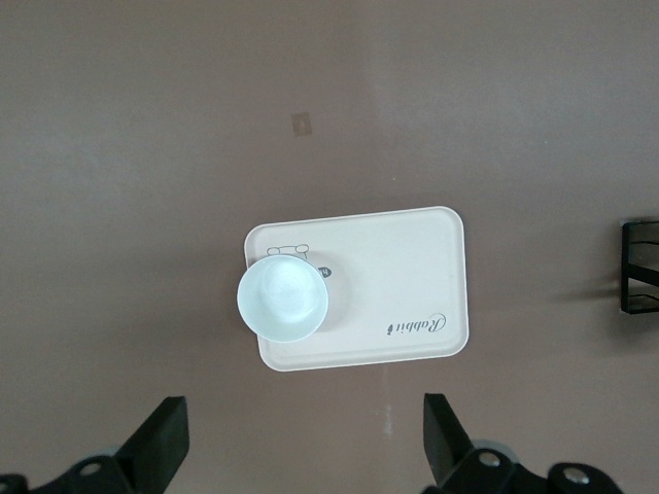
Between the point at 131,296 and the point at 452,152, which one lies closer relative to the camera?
the point at 452,152

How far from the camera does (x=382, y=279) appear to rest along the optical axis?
573 mm

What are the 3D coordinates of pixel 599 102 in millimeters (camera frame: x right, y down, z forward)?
(356, -199, 528)

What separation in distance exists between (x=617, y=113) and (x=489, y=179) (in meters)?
0.187

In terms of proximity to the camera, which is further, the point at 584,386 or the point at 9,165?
the point at 584,386

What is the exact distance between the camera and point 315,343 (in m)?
0.590

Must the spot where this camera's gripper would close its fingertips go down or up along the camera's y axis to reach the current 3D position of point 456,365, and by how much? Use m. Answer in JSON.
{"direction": "down", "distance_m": 0.109}

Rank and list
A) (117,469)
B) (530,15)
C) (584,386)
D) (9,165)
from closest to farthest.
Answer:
(117,469)
(530,15)
(9,165)
(584,386)

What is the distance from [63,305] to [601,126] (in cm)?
80.5

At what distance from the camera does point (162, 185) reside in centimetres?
55.6

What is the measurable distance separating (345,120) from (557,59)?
28.9 centimetres

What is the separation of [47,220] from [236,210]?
0.274 m

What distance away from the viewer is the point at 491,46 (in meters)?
0.518

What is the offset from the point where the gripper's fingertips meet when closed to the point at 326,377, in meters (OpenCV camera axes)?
(0.002, 0.127, 0.436)

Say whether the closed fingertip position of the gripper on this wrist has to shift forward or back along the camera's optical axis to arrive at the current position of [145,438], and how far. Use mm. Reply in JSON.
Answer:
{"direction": "back", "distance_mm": 46}

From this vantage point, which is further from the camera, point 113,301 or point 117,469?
point 113,301

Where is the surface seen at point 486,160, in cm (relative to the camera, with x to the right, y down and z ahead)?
(21.0, -12.5, 54.3)

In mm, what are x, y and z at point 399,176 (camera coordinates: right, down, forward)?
(91, -103, 549)

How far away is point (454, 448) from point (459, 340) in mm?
501

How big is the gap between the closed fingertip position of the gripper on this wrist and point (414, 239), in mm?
423

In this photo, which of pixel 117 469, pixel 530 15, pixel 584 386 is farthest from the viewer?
pixel 584 386

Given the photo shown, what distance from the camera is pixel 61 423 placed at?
62.0 cm

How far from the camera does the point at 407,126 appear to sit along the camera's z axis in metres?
0.537

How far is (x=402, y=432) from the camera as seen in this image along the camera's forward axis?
613 millimetres

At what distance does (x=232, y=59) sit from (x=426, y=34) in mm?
258

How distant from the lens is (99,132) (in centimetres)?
54.6

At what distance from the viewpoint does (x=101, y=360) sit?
1.976 ft
